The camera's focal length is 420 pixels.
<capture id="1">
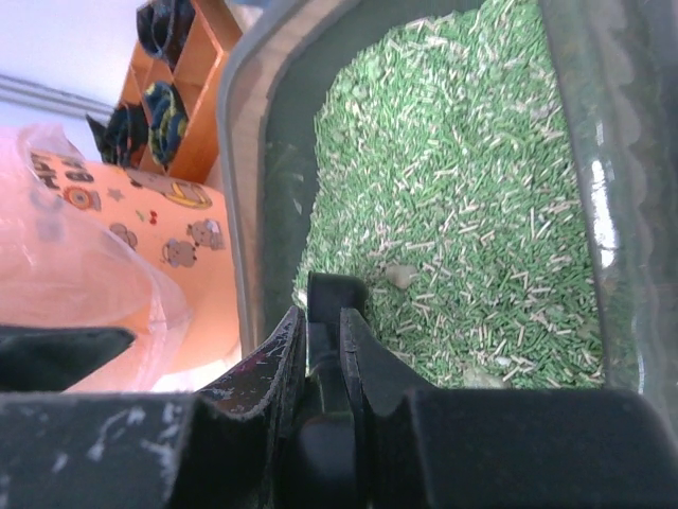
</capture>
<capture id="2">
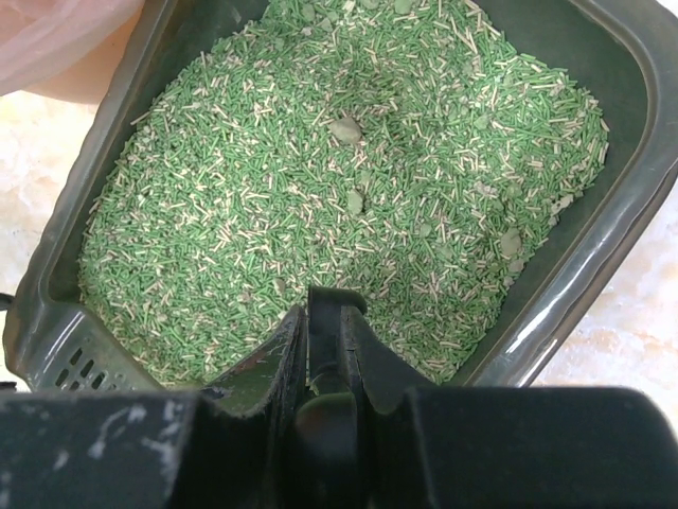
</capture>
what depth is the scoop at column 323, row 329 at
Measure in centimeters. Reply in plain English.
I'd say 15cm.
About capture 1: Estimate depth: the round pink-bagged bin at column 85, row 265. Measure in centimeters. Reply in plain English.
It's 29cm away.
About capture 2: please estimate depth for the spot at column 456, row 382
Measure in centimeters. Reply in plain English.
About 24cm.
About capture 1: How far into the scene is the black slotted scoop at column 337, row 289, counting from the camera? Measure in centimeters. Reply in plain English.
Roughly 18cm.
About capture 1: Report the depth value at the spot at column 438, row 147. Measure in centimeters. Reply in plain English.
Its depth is about 26cm.
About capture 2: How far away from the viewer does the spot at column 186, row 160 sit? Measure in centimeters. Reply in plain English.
Maybe 25cm.
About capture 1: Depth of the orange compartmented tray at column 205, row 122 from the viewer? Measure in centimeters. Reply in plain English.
47cm.
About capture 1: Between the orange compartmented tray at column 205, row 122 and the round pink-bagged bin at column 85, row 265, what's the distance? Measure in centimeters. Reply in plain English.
Somewhere around 24cm.
